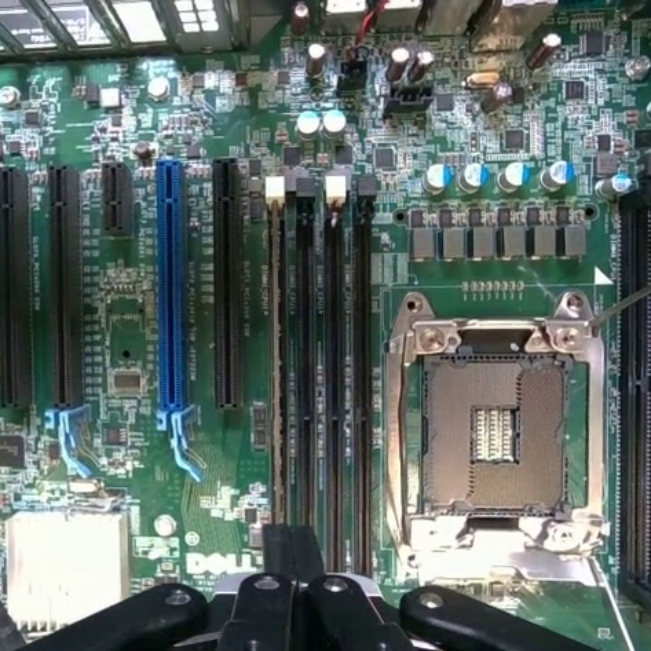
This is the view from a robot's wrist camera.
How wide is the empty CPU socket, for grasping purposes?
47 millimetres
